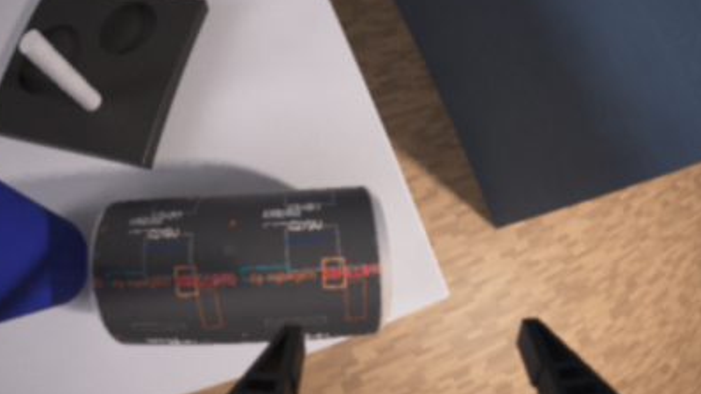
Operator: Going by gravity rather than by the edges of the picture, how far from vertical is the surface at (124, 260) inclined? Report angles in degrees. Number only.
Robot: 84
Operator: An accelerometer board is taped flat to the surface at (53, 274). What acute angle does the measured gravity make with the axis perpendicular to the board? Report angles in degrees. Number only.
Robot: 83
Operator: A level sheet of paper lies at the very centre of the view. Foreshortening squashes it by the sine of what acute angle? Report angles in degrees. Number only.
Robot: 77
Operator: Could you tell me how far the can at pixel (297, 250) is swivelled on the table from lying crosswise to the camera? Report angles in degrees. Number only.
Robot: 4
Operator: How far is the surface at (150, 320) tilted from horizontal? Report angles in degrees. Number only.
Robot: 38
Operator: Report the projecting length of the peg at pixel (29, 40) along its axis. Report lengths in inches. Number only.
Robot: 2.8
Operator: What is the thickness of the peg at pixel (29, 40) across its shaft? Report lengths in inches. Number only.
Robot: 0.4
